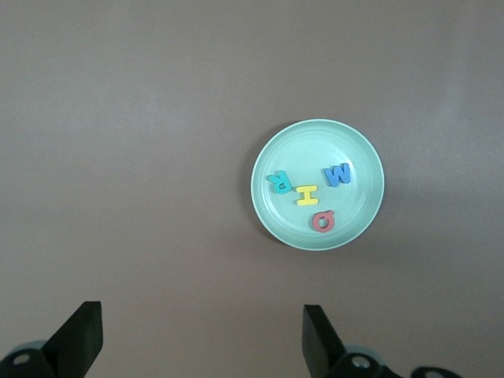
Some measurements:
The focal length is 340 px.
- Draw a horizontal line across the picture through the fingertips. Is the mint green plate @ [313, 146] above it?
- Yes.
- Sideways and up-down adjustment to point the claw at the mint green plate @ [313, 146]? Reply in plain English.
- Getting the TCP in line with the mint green plate @ [313, 146] takes 0.146 m to the right and 0.100 m up.
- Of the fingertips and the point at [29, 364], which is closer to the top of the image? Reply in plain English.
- The fingertips are closer to the top edge than the point at [29, 364].
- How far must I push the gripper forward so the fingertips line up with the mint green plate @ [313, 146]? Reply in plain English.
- The along-axis distance from the fingertips to the mint green plate @ [313, 146] works out to 0.372 m.
